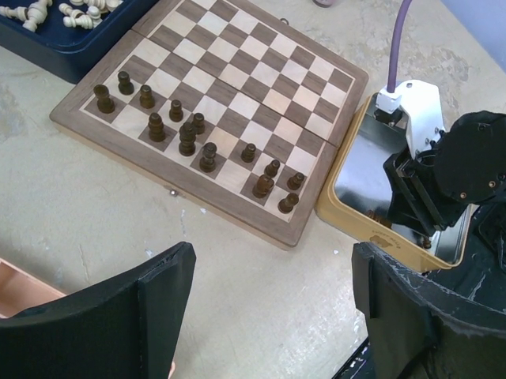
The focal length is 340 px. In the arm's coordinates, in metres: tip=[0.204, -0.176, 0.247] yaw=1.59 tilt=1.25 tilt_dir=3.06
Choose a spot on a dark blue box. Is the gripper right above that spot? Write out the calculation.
Dark blue box: pixel (65, 49)
Going straight down, the gripper lands at: (220, 300)
Gap right in the picture ≈ -0.181 m
Gap up in the picture ≈ 0.227 m
Picture right, in the arm's axes = (cos(yaw), sin(yaw)) = (cos(1.59), sin(1.59)) = (-0.019, 1.000)
Picture up, in the arm's axes = (-sin(yaw), cos(yaw)) = (-1.000, -0.019)
Move = gap right · picture right + gap up · picture up = -0.181 · (-0.019, 1.000) + 0.227 · (-1.000, -0.019) = (-0.224, -0.185) m
New position = tip + move = (0.204, -0.176) + (-0.224, -0.185) = (-0.020, -0.361) m
Distance to move = √((-0.224)² + (-0.185)²) = 0.291 m
Lined up (within 0.02 m)? 0.291 ≥ 0.02, so no
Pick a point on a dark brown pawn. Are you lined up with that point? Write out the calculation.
Dark brown pawn: pixel (104, 102)
Going straight down, the gripper lands at: (220, 300)
Gap right in the picture ≈ -0.139 m
Gap up in the picture ≈ 0.183 m
Picture right, in the arm's axes = (cos(yaw), sin(yaw)) = (cos(1.59), sin(1.59)) = (-0.019, 1.000)
Picture up, in the arm's axes = (-sin(yaw), cos(yaw)) = (-1.000, -0.019)
Move = gap right · picture right + gap up · picture up = -0.139 · (-0.019, 1.000) + 0.183 · (-1.000, -0.019) = (-0.180, -0.142) m
New position = tip + move = (0.204, -0.176) + (-0.180, -0.142) = (0.024, -0.318) m
Distance to move = √((-0.180)² + (-0.142)²) = 0.229 m
Lined up (within 0.02 m)? 0.229 ≥ 0.02, so no
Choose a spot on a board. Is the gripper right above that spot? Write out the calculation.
Board: pixel (219, 58)
Going straight down, the gripper lands at: (220, 300)
Gap right in the picture ≈ -0.032 m
Gap up in the picture ≈ 0.286 m
Picture right, in the arm's axes = (cos(yaw), sin(yaw)) = (cos(1.59), sin(1.59)) = (-0.019, 1.000)
Picture up, in the arm's axes = (-sin(yaw), cos(yaw)) = (-1.000, -0.019)
Move = gap right · picture right + gap up · picture up = -0.032 · (-0.019, 1.000) + 0.286 · (-1.000, -0.019) = (-0.285, -0.037) m
New position = tip + move = (0.204, -0.176) + (-0.285, -0.037) = (-0.081, -0.213) m
Distance to move = √((-0.285)² + (-0.037)²) = 0.287 m
Lined up (within 0.02 m)? 0.287 ≥ 0.02, so no
